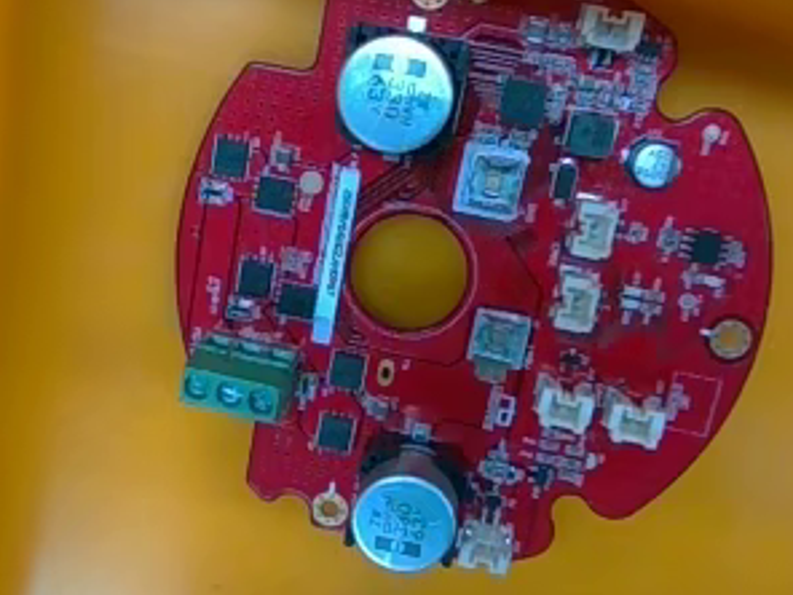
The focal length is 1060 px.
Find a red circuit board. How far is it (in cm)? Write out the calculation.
Position in the image: (679, 301)
Opposite edges: (182, 209), (763, 325)
Apparent span = √((763 − 182)² + (325 − 209)²) = 592 px
True span ≈ 9.1 cm
Depth = focal length × true span / apparent span = 1060 × 9.1 / 592 = 16.3 cm
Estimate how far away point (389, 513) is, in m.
0.16
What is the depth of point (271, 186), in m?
0.16
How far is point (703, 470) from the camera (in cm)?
18.2
